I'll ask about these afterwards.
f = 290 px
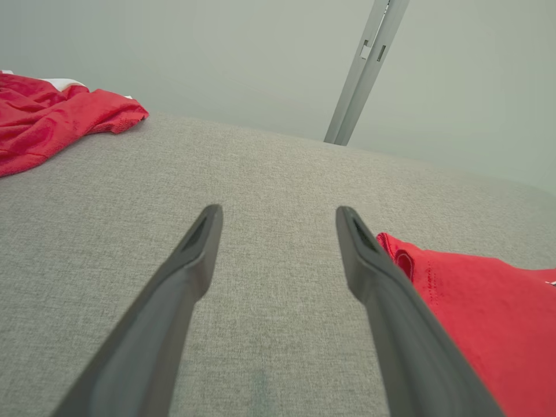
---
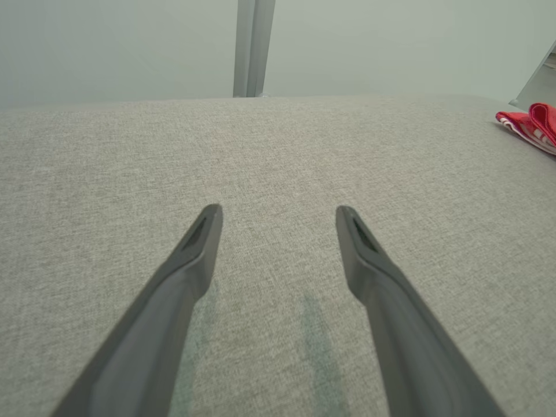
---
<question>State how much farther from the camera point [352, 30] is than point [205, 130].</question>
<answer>37.8 centimeters.</answer>
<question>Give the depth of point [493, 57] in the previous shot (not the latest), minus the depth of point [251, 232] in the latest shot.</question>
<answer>51.1 centimeters.</answer>
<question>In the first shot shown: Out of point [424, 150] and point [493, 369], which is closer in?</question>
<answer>Point [493, 369].</answer>
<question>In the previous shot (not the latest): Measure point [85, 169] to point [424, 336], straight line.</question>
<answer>28.3 centimeters.</answer>
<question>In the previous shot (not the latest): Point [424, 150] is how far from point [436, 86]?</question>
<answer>18.1 centimeters.</answer>
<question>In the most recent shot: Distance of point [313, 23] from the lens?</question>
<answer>56.8 centimeters.</answer>
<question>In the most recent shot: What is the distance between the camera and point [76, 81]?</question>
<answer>46.3 centimeters.</answer>
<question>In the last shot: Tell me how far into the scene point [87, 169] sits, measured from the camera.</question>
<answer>17.1 centimeters.</answer>
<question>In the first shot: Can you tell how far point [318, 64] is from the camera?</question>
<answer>64.5 centimeters.</answer>
